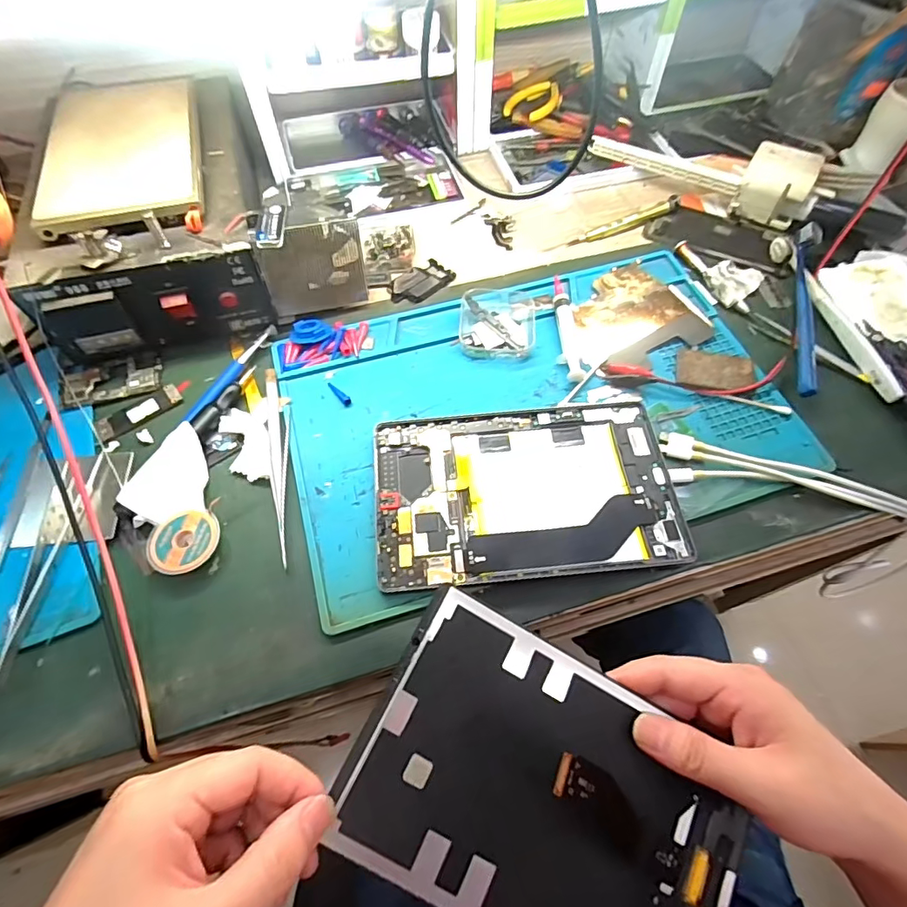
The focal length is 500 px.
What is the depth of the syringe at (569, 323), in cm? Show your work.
Edge pixels: (555, 276), (579, 382)
Physical size across the line of sight ≈ 9.2 cm
Size in the image = sqrt((579 - 555)^2 + (382 - 276)^2) = 109 px
Depth = focal length * physical size / size in the image = 500 * 9.2 / 109 = 42.2 cm
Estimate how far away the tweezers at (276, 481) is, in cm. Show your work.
Edge pixels: (274, 369), (286, 569)
Physical size across the line of sight ≈ 14.7 cm
Size in the image = sqrt((286 - 274)^2 + (569 - 369)^2) = 200 px
Depth = focal length * physical size / size in the image = 500 * 14.7 / 200 = 36.8 cm
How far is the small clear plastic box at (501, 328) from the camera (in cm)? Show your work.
Edge pixels: (459, 323), (534, 323)
Physical size across the line of sight ≈ 6.5 cm
Size in the image = 534 - 459 = 75 px
Depth = focal length * physical size / size in the image = 500 * 6.5 / 75 = 43.3 cm
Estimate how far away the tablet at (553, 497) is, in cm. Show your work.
Edge pixels: (375, 513), (673, 485)
Physical size across the line of sight ≈ 21.2 cm
Size in the image = sqrt((673 - 375)^2 + (513 - 485)^2) = 299 px
Depth = focal length * physical size / size in the image = 500 * 21.2 / 299 = 35.5 cm
